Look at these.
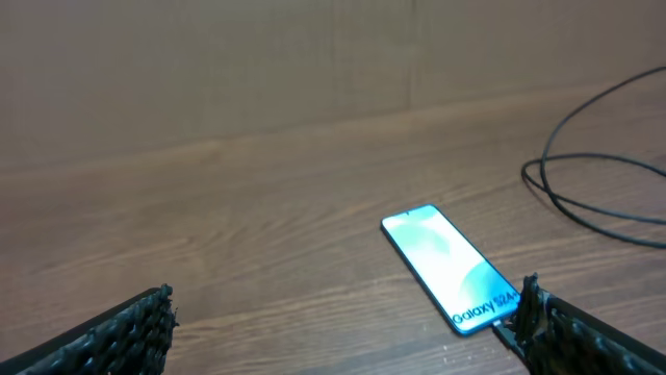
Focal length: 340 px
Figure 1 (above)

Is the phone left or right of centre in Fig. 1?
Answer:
right
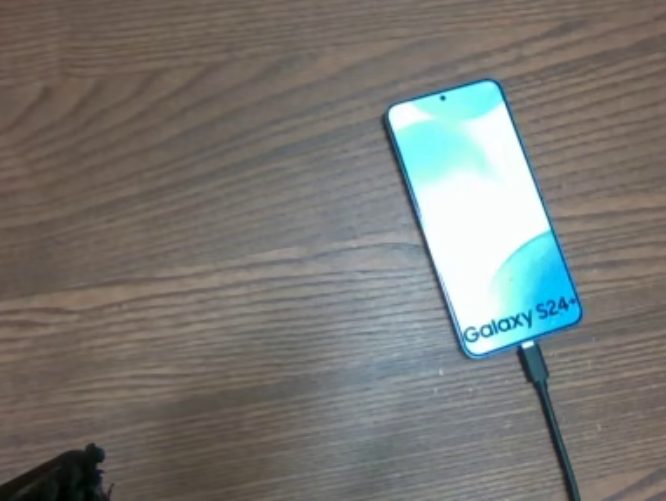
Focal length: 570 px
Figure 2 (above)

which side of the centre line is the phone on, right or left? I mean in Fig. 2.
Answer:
right
